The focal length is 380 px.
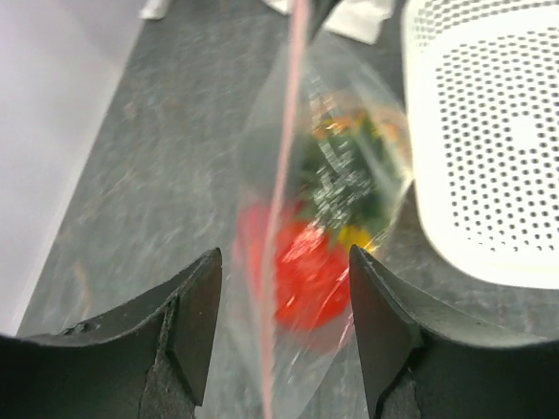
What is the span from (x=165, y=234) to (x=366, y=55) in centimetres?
37.8

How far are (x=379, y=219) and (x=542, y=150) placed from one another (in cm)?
28.2

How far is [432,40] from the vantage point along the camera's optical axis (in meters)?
0.48

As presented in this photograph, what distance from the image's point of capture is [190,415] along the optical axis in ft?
0.34

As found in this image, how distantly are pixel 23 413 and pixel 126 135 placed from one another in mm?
639

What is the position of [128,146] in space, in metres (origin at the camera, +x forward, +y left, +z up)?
(0.616, 0.246, 0.102)

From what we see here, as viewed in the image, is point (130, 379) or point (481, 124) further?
point (481, 124)

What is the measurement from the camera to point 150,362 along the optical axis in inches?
2.92

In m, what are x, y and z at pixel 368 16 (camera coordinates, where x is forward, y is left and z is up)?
(0.502, -0.121, 0.261)

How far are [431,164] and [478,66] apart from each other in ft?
0.46

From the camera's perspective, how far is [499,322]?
367mm

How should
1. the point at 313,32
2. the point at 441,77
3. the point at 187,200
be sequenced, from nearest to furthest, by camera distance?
1. the point at 313,32
2. the point at 441,77
3. the point at 187,200

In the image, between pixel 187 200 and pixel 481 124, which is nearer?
pixel 481 124

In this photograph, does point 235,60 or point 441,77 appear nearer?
point 441,77

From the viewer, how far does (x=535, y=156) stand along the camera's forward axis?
0.40 m

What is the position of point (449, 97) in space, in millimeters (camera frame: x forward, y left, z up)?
(451, -208, 137)

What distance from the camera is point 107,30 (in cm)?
65.5

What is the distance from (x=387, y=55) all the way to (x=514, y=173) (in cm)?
22.8

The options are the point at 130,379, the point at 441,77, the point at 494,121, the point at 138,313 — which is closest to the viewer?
the point at 130,379

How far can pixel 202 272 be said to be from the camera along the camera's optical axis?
0.12m

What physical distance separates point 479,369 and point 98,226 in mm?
620

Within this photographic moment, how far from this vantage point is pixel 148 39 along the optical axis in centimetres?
68.0

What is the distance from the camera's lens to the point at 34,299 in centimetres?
58.5
